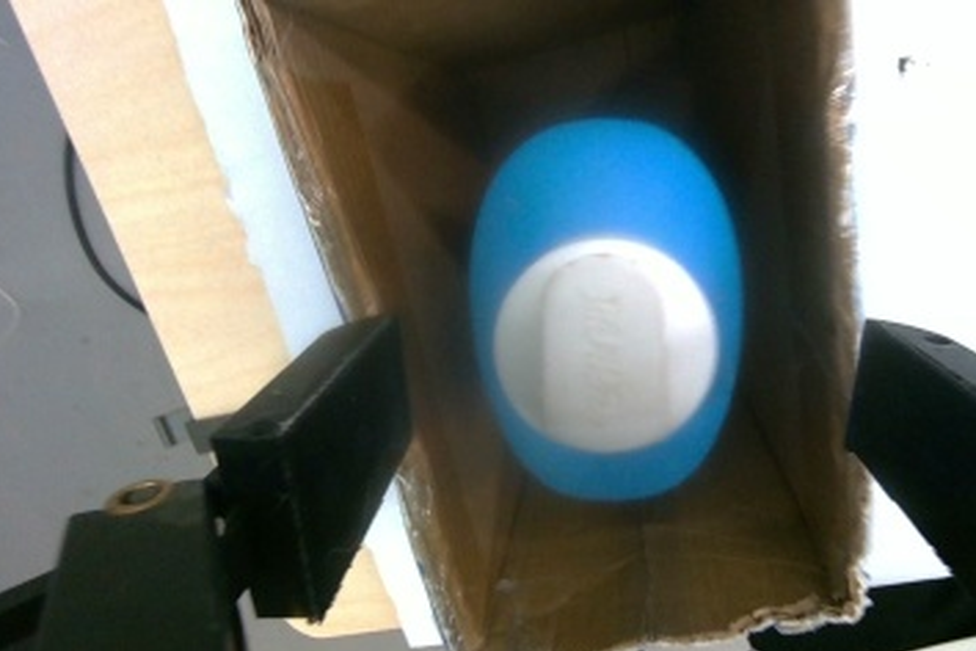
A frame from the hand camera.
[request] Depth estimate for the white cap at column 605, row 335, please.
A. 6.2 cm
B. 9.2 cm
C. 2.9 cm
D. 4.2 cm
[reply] B
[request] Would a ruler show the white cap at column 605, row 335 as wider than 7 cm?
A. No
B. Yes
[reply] A
